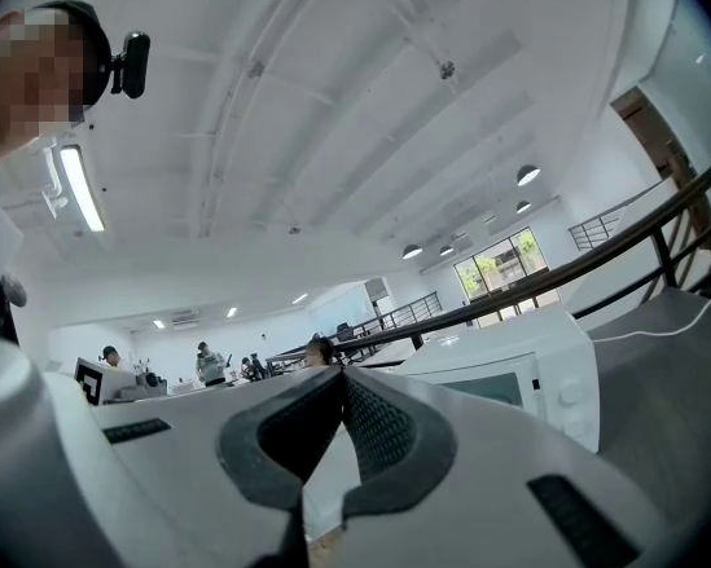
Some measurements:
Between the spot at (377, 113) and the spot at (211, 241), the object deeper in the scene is the spot at (211, 241).
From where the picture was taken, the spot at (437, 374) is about 0.4 m away.
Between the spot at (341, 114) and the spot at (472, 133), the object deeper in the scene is the spot at (472, 133).
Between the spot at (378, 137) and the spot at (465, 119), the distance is 1.9 m.
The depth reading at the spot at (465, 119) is 2.9 m.
